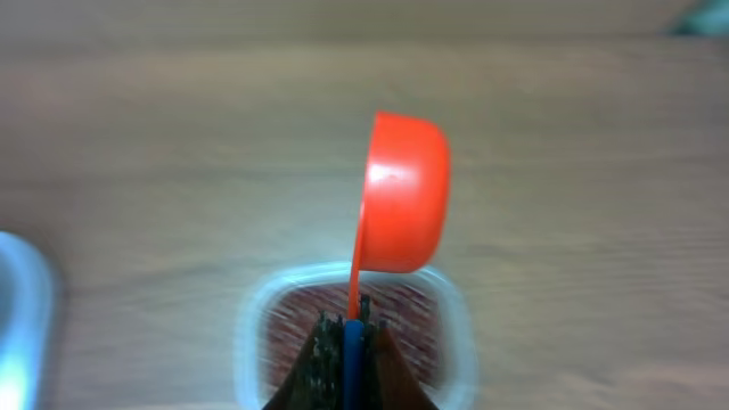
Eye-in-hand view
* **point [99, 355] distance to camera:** 310 millimetres
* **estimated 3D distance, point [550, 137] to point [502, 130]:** 54 millimetres
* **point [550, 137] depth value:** 406 millimetres
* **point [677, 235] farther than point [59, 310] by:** 56 millimetres
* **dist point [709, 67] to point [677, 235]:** 237 millimetres
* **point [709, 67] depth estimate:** 451 millimetres
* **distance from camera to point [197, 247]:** 344 millimetres
